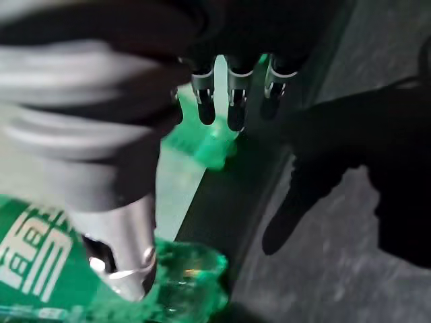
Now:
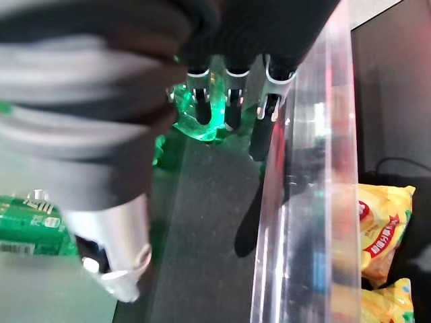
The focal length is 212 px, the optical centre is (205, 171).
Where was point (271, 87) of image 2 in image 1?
moved
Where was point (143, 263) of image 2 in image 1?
on the gripper
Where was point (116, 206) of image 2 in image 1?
on the gripper
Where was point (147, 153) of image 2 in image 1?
on the gripper
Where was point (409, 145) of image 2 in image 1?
out of view
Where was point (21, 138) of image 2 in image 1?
on the gripper
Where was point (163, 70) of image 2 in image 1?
on the gripper
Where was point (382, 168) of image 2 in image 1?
out of view
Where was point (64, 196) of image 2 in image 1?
on the gripper
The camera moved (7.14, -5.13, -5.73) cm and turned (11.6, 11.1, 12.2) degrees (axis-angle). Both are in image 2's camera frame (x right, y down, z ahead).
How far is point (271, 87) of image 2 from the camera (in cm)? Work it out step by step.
Match in image 1: it moved, so can't triangulate
Estimated depth ≈ 11.9 cm
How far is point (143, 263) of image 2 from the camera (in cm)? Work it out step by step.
Match in image 1: it moves with the camera, so can't triangulate
Estimated depth ≈ 7.7 cm
